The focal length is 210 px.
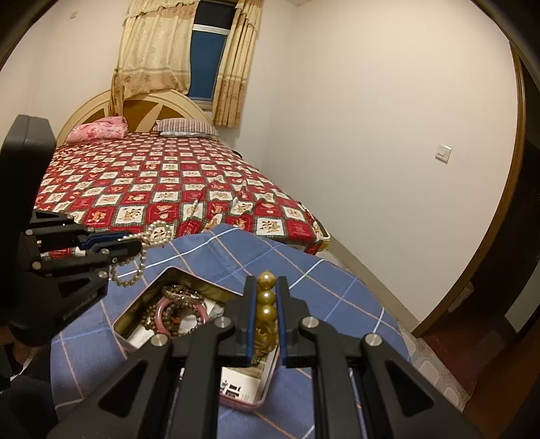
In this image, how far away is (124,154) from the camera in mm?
976

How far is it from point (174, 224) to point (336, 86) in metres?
1.766

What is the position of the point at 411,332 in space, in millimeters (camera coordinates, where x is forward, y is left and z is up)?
(1008, -1012, -700)

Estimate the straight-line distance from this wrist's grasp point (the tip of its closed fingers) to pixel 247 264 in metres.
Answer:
0.289

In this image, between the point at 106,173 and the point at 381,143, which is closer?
the point at 106,173

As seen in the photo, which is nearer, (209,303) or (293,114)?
(209,303)

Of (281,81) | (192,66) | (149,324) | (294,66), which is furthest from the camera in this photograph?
(281,81)

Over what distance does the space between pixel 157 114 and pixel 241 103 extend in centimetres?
95.8

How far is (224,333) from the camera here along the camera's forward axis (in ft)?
0.235

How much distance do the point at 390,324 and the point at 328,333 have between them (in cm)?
37.6

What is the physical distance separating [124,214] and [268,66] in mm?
2491

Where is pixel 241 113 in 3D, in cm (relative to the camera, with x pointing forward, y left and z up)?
(219.1, 26.5, 139.7)

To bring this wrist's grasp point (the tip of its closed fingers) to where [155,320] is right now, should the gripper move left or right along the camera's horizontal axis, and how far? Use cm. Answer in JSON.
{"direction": "left", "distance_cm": 15.3}

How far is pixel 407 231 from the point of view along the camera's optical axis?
108.2cm

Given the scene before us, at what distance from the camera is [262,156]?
261.9cm

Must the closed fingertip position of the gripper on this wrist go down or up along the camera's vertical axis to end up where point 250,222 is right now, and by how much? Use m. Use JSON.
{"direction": "up", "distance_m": 0.058}

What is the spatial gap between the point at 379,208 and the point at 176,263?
1335mm

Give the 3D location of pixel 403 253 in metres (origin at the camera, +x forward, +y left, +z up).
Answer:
(1.116, -0.911, -0.154)

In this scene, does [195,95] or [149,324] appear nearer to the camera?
[149,324]

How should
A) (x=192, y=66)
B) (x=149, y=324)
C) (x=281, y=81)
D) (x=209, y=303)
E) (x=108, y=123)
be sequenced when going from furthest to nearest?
(x=281, y=81) → (x=192, y=66) → (x=108, y=123) → (x=209, y=303) → (x=149, y=324)

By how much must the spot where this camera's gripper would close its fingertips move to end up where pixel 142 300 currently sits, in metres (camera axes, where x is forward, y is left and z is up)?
(0.118, 0.175, -0.065)

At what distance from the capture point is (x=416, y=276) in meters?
1.027

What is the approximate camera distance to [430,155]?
2.861 feet

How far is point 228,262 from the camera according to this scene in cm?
40.7

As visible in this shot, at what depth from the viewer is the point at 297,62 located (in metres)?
1.752

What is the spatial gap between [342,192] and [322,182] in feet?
0.807

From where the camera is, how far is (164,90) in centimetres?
160.8
